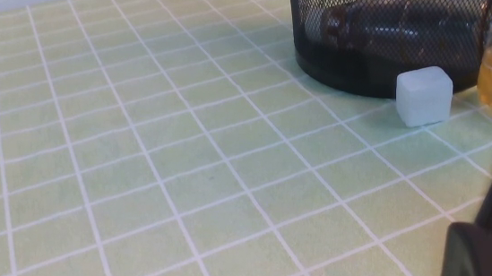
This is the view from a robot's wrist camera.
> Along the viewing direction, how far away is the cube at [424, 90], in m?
0.377 m
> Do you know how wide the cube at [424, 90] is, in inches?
1.5 in
